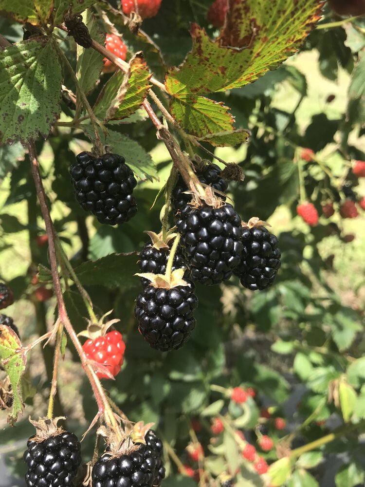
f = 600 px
Operator: Work out how far the ripe black blackberry at (210,240) is from the camera's viewpoint.
A: 5.3 inches
B: 7.4 inches
Robot: B
Operator: how much further back is the surface at (3,162) compared to the surface at (257,246)
A: 1.7 inches
B: 7.2 inches
C: 3.5 inches
Robot: C
Operator: How far does the thorny stem at (60,300) lie from the point of view of this shot?
A: 34.9 inches
B: 9.0 inches
C: 17.7 inches
Robot: B
Operator: Along the viewing direction, how far away is the green leaf at (89,56)?
A: 8.9 inches
B: 31.0 inches
C: 16.6 inches
Robot: A
Operator: The surface at (251,264) is how far from the camera?
A: 12.4 inches
B: 8.5 inches
Robot: B
